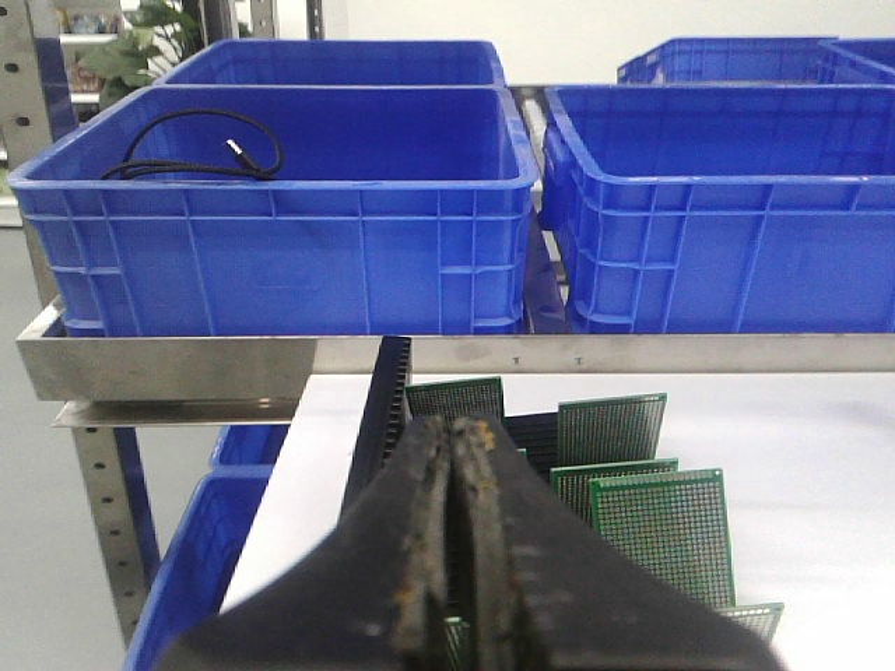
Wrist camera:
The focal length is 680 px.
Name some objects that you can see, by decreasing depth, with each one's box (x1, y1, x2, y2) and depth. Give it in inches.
- blue plastic crate: [617, 36, 832, 84], 71.4 in
- blue plastic crate: [158, 39, 505, 87], 44.1 in
- blue plastic crate: [821, 39, 895, 85], 40.1 in
- blue plastic crate: [124, 468, 270, 671], 35.7 in
- blue plastic crate: [541, 85, 895, 333], 21.9 in
- blue plastic crate: [8, 87, 537, 337], 21.7 in
- black cable: [99, 108, 284, 180], 21.6 in

